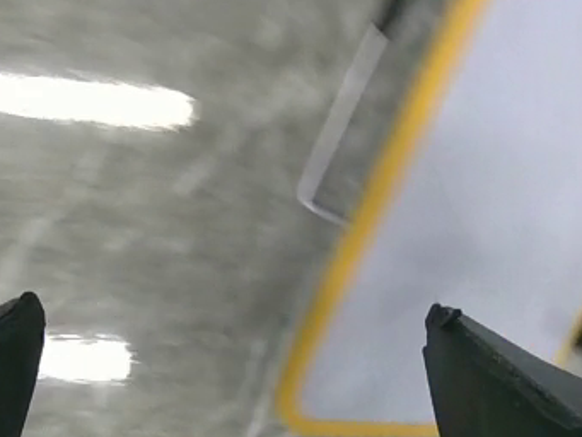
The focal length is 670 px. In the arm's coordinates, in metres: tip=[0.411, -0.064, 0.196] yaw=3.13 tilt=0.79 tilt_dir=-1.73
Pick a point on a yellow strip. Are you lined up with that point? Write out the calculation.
Yellow strip: pixel (403, 144)
Going straight down, the gripper lands at: (194, 236)
Gap right in the picture ≈ 0.103 m
Gap up in the picture ≈ 0.047 m
Picture right, in the arm's axes = (cos(yaw), sin(yaw)) = (cos(3.13), sin(3.13)) = (-1.000, 0.012)
Picture up, in the arm's axes = (-sin(yaw), cos(yaw)) = (-0.012, -1.000)
Move = gap right × picture right + gap up × picture up = 0.103 × (-1.000, 0.012) + 0.047 × (-0.012, -1.000) = (-0.104, -0.046) m
New position = tip + move = (0.411, -0.064) + (-0.104, -0.046) = (0.307, -0.110) m
Length of the move = √((-0.104)² + (-0.046)²) = 0.114 m
Lined up (within 0.02 m)? 0.114 ≥ 0.02, so no
